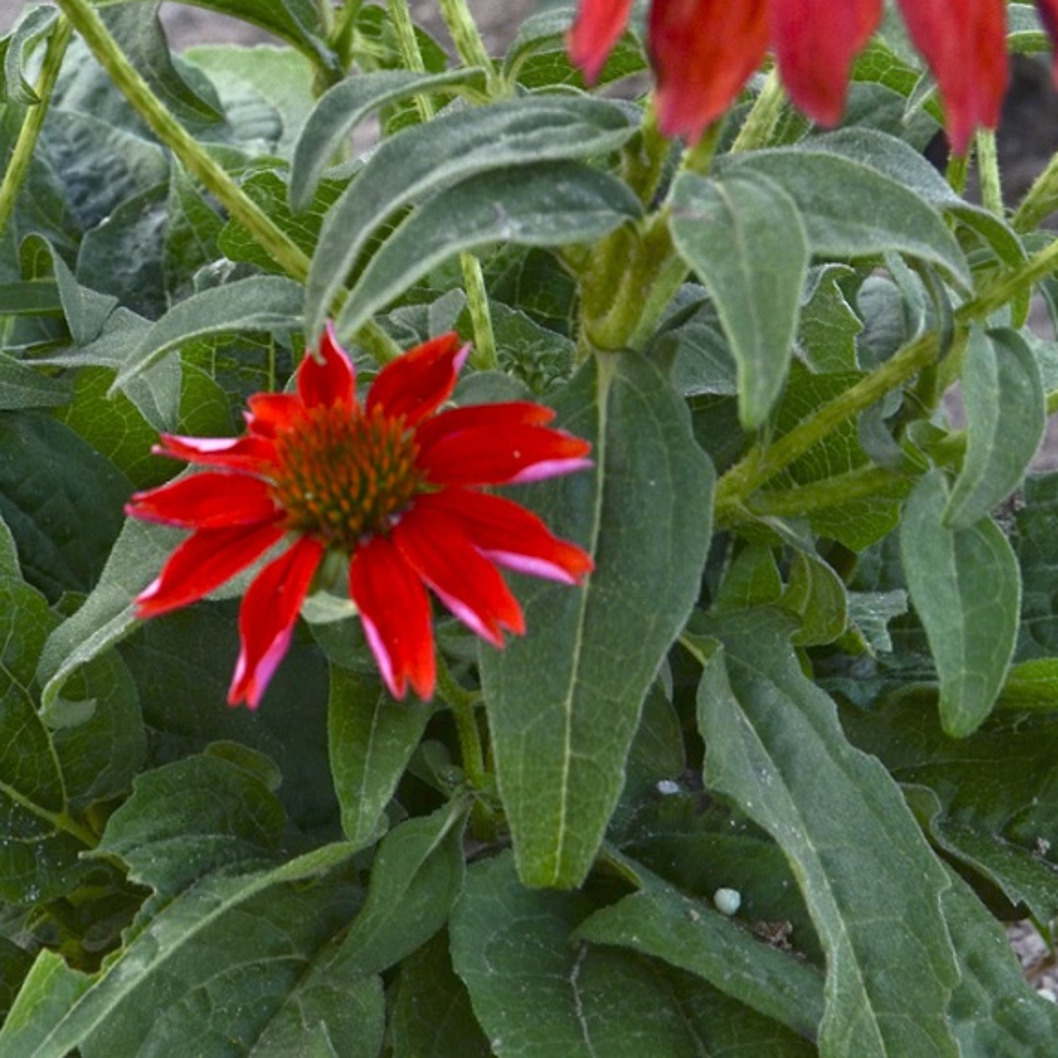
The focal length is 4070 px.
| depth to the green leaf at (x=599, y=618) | 526 mm |
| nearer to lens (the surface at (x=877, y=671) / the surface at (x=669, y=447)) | The surface at (x=669, y=447) |
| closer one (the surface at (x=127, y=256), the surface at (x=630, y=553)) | The surface at (x=630, y=553) |
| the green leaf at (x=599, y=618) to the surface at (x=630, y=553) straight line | 9 mm |
